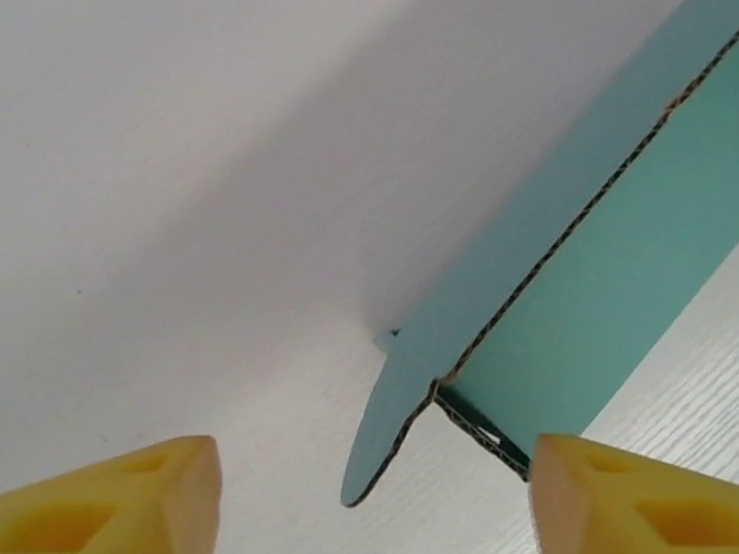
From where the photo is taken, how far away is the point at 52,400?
0.241 metres

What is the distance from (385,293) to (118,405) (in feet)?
0.382

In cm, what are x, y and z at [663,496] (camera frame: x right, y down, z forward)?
(3.5, 2.6, 7.2)

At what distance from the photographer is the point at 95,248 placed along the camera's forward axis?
0.245m

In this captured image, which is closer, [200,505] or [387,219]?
[200,505]

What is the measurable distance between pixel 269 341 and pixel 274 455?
0.147ft

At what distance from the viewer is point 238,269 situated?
244 mm

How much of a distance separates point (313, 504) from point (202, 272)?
102 mm

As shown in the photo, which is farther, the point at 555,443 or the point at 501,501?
the point at 501,501

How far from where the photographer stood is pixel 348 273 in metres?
0.244

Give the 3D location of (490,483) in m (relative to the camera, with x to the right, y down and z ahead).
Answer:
(0.047, 0.079, 0.237)

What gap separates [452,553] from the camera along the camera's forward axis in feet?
0.770

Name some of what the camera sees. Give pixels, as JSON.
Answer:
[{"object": "paper box", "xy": [632, 229]}]

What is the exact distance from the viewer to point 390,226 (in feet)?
0.805

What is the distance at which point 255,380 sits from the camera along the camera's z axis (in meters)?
0.241

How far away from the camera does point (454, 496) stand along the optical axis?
23.6cm

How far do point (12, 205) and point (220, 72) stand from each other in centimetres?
10.5
